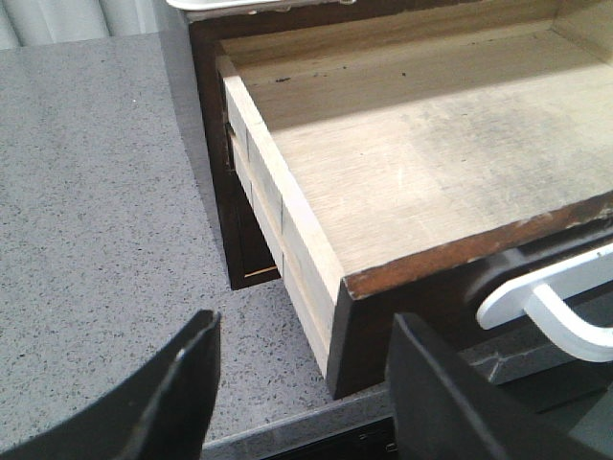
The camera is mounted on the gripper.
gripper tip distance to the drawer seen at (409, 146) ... 21 centimeters
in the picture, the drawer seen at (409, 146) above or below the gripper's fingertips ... above
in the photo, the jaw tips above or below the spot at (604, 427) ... above
